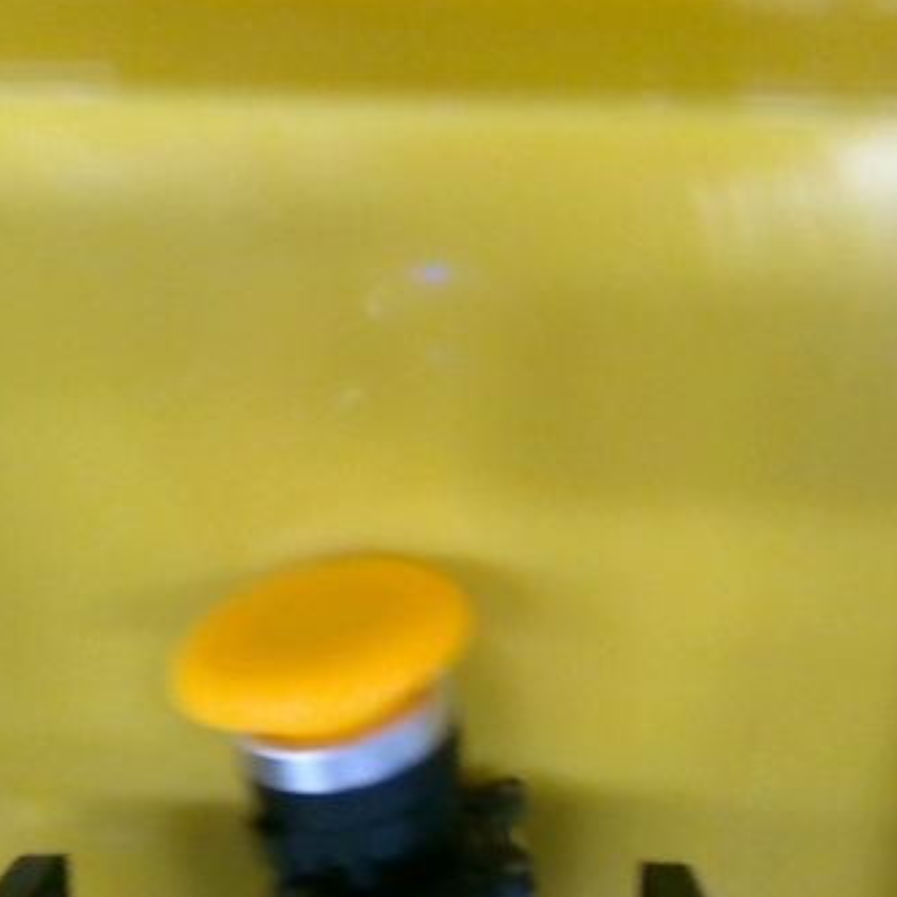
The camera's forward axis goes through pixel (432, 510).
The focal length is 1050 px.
How far and in which direction is the yellow button from the gripper's fingertips? Give it as x, y, z in centimetres using camera axes x right, y up, z forward.
=> (-0.3, 4.2, -3.3)
